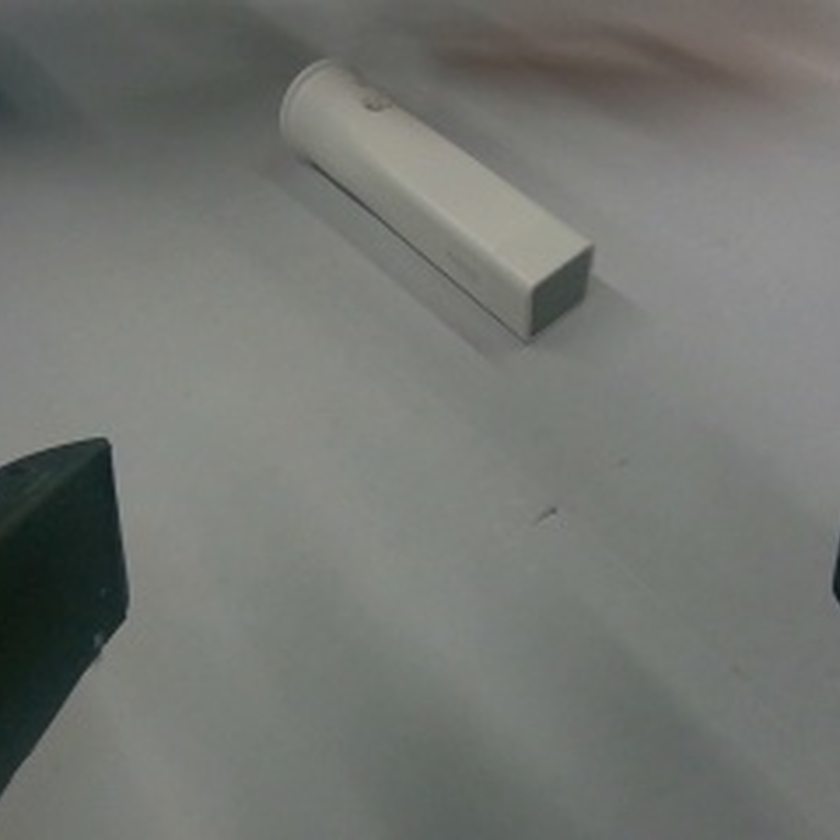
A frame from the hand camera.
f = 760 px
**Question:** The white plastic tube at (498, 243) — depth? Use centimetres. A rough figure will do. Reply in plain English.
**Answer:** The white plastic tube at (498, 243) sits 16 centimetres from the camera.

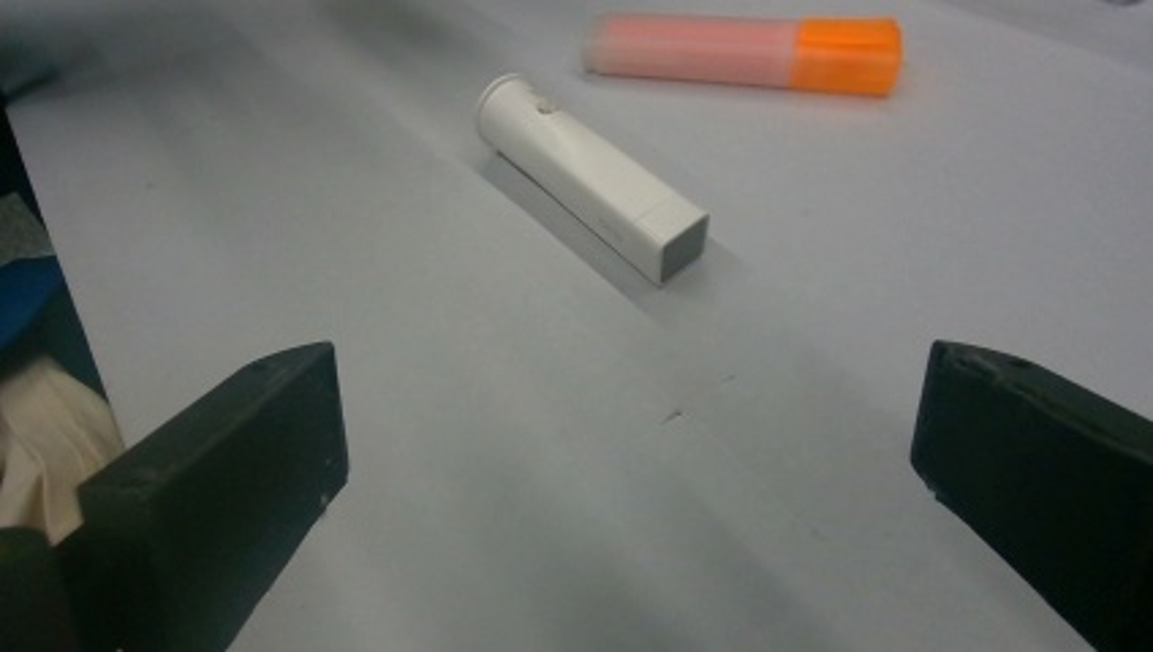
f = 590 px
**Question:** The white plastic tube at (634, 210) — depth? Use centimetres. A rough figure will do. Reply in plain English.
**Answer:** The white plastic tube at (634, 210) sits 17 centimetres from the camera.

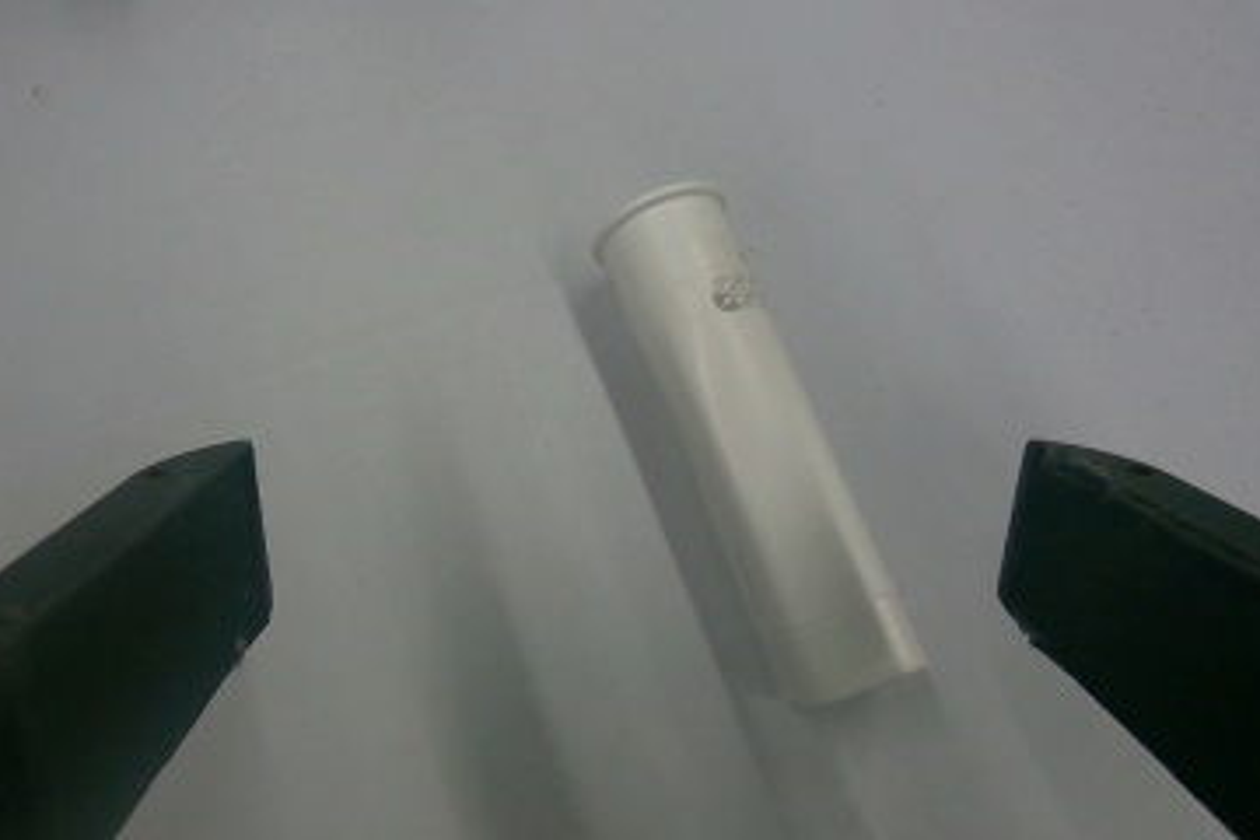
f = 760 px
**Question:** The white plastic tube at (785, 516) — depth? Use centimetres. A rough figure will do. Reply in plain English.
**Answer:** The white plastic tube at (785, 516) sits 12 centimetres from the camera.

